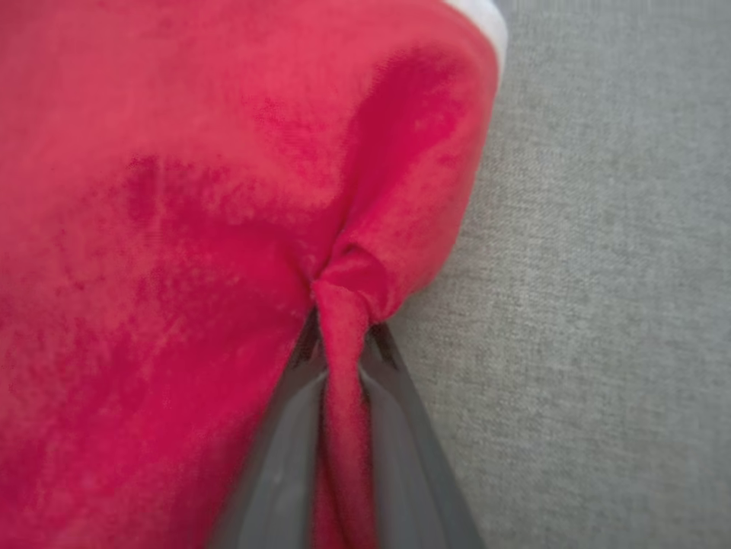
> The point at [527, 436] and the point at [672, 454]: distance? Answer in inches.
Roughly 1.3 inches.
> Where along the depth axis is the point at [636, 96], counting from the camera? Answer in inches.
It's 4.4 inches away.
> quick q: the point at [527, 436] under 2 inches from the cam? Answer yes or no.
no
